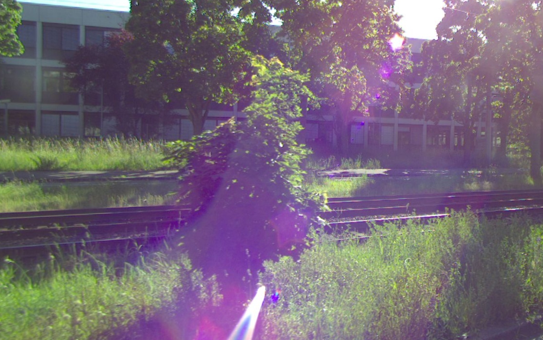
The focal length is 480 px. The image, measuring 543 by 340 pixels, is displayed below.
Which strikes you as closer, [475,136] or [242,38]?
[242,38]

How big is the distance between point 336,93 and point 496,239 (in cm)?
2692

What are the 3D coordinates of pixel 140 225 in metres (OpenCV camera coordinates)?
(-2.49, 1.02, 9.80)

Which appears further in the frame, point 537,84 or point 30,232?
point 537,84

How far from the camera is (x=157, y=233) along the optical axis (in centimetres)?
841

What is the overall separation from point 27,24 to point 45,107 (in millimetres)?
7510

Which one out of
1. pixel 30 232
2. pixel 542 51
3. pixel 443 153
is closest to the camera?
pixel 30 232

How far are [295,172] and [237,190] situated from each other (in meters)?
0.52

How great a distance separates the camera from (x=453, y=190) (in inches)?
630

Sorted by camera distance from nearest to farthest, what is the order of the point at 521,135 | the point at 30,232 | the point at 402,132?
the point at 30,232
the point at 521,135
the point at 402,132

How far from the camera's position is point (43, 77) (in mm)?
48613

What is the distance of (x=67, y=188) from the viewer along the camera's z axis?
13.2 metres

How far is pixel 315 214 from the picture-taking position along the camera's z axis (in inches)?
156

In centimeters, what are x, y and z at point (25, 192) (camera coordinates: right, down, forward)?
(-586, 50, 1265)

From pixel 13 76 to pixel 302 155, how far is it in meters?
58.2

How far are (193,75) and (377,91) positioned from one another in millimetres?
12571

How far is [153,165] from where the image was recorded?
2539 cm

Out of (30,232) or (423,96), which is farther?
(423,96)

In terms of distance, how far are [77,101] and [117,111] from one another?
9626 mm

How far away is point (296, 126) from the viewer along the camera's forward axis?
13.4ft

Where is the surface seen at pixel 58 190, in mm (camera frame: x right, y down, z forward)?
(-5162, 457, 12762)

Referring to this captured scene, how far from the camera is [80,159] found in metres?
24.1

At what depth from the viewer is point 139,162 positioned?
83.2ft
